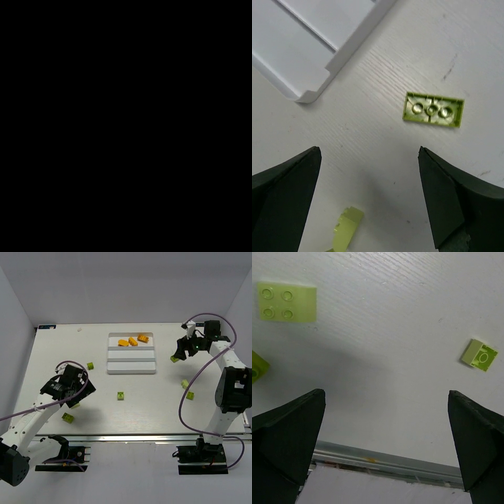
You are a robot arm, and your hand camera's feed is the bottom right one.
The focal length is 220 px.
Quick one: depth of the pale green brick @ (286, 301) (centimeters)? ~19.4 centimeters
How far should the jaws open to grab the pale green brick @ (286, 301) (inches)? ~1.3 inches
